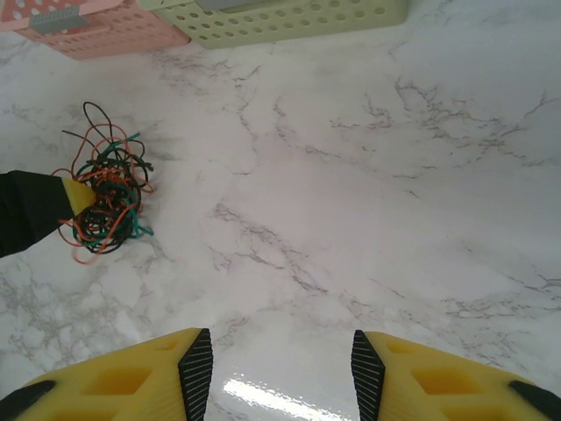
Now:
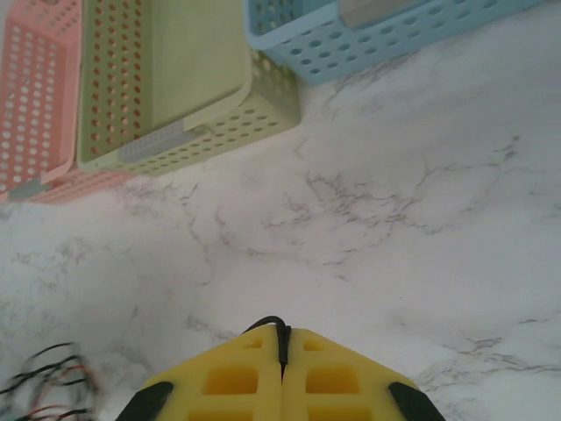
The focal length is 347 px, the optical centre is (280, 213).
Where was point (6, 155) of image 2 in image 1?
out of view
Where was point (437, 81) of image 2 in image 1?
out of view
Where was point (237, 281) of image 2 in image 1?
[285, 177]
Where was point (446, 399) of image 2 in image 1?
[498, 328]
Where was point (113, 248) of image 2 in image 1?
[138, 119]
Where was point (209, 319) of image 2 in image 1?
[242, 211]
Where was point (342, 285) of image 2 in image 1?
[410, 200]
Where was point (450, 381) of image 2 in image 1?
[507, 311]
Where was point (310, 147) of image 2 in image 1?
[409, 51]
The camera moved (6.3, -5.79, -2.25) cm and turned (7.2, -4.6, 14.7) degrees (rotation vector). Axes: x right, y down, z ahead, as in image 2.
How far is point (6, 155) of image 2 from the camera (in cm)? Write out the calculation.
Match in image 1: out of view, so can't triangulate
Depth ≈ 46.1 cm
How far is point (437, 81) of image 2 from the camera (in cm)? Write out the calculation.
Match in image 1: out of view, so can't triangulate
Depth ≈ 24.2 cm
